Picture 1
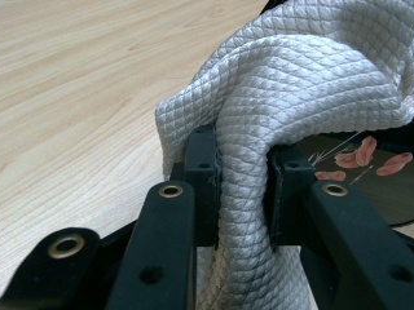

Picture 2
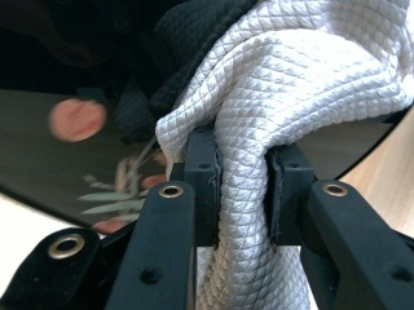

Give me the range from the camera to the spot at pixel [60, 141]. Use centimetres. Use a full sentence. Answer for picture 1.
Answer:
The range from the camera to the spot at pixel [60, 141] is 23.6cm.
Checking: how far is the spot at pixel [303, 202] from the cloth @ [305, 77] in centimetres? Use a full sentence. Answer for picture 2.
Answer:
The 3D distance between the spot at pixel [303, 202] and the cloth @ [305, 77] comes to 3.7cm.
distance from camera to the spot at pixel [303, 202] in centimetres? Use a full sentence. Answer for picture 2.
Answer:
The z-distance from the camera to the spot at pixel [303, 202] is 8.0cm.
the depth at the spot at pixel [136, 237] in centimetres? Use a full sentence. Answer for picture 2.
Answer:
The spot at pixel [136, 237] lies at roughly 5.9cm from the camera.
